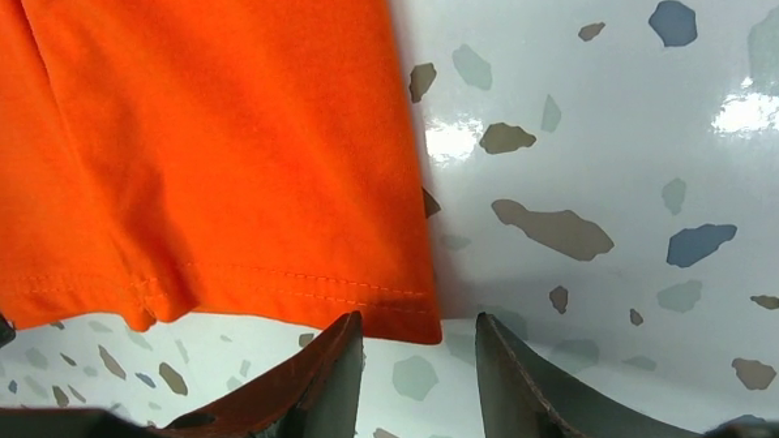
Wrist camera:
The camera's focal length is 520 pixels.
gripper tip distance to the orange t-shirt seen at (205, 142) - 83 mm
